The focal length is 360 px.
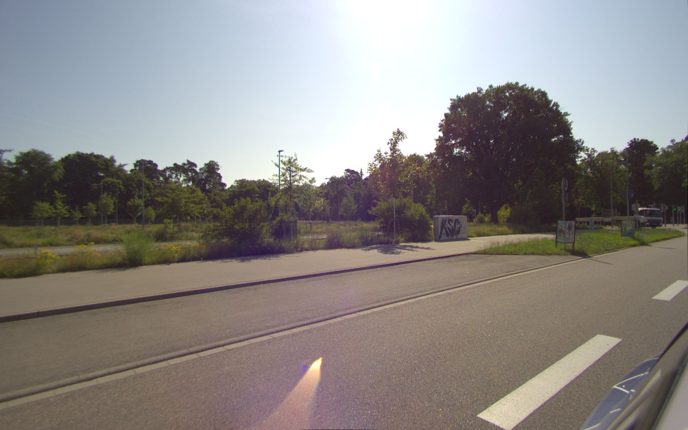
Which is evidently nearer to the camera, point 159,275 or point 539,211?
point 159,275

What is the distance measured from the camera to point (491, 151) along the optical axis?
54.3 metres

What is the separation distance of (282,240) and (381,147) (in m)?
8.89

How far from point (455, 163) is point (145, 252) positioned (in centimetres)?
4533

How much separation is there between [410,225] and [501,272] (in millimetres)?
11565

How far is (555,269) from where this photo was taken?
9841 mm

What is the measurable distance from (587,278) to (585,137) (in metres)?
50.1

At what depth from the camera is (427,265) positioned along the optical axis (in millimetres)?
10623

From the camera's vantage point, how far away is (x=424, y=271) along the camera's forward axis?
9.57 meters

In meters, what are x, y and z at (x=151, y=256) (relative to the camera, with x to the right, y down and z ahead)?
(-5.98, 1.40, 11.34)

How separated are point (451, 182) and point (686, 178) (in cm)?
6989

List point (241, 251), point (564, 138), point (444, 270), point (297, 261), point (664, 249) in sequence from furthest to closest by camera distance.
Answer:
point (564, 138) > point (664, 249) > point (241, 251) > point (297, 261) > point (444, 270)

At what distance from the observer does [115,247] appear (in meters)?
10.5

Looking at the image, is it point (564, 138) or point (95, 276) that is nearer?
point (95, 276)

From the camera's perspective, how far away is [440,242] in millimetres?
18924

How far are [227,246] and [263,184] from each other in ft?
14.4

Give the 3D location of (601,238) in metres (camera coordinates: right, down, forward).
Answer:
(14.43, 1.43, 19.59)

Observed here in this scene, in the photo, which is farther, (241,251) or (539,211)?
(539,211)

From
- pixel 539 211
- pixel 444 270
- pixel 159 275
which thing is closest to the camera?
pixel 159 275

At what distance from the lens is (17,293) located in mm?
6747

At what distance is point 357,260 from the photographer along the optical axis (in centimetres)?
1143

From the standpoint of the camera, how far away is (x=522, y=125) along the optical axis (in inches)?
1687

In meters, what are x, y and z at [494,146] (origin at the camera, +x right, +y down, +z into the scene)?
(22.52, -9.00, 51.55)
